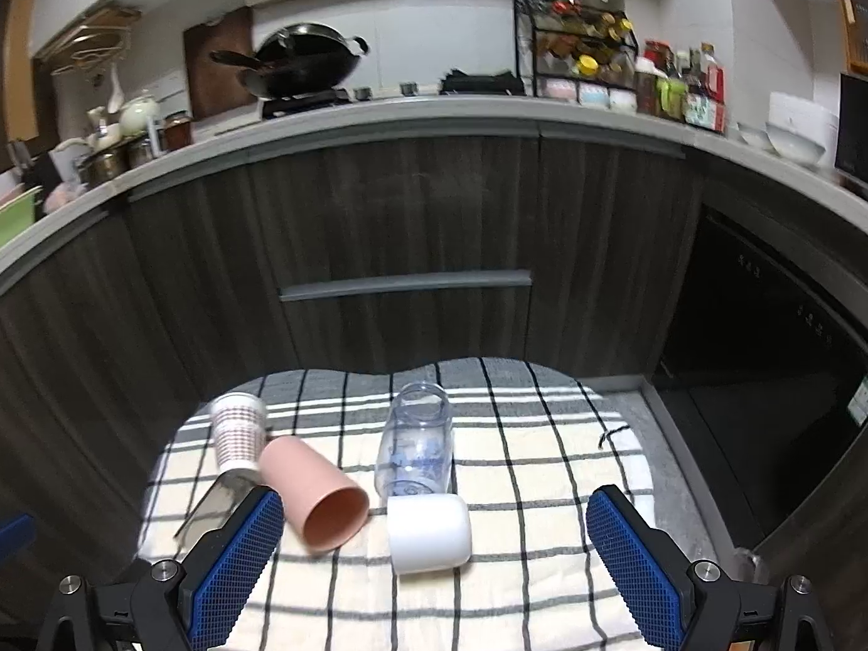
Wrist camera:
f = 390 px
[request] 6 inches wide hole, the white cup near (426, 526) pass or not
Answer yes or no.
[reply] yes
[request] What depth does the camera see the white cup near (426, 526) at (inches)? Round it. Just the number.
[reply] 11
[request] Say the depth of the pink cup near (314, 494). Use inches. Round it. Just the number.
[reply] 12
